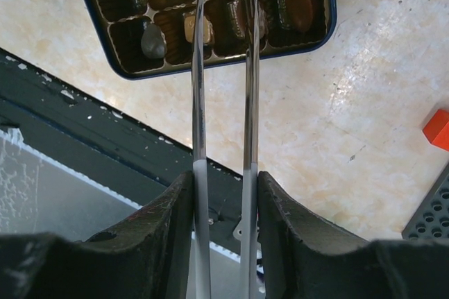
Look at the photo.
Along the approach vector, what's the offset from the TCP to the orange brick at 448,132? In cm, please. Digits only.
7.9

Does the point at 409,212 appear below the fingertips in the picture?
yes

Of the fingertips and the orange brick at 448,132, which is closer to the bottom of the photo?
the fingertips

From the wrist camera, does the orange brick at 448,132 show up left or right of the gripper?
right

